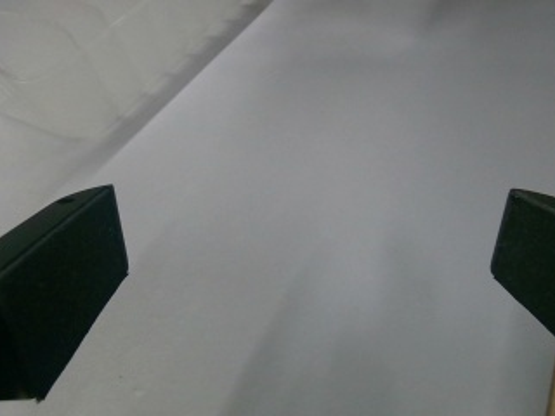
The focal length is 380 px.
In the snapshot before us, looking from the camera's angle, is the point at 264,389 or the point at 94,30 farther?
the point at 94,30

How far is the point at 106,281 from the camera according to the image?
83mm

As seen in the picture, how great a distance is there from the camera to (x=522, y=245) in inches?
3.23

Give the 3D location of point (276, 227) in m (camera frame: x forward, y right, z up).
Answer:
(0.174, 0.000, -0.009)

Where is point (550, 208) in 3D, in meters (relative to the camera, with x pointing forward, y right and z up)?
(0.074, 0.055, 0.000)

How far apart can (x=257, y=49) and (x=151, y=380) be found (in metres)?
0.224

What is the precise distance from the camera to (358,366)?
13.0cm

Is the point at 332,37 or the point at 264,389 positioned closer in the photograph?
the point at 264,389

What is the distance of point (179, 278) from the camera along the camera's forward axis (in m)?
0.167

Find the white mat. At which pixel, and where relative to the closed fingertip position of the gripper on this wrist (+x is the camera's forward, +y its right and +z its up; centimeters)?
(366,174), offset (7.1, 3.2, 1.8)

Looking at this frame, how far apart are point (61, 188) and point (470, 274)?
0.716ft

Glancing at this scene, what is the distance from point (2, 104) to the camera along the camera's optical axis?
10.19 inches

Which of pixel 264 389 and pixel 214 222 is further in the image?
pixel 214 222

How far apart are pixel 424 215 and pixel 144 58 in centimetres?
20.1

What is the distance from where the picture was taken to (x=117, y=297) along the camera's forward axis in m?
0.168

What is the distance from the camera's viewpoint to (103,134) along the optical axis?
0.243 metres

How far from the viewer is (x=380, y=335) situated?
0.444 feet

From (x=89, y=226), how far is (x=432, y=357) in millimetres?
115
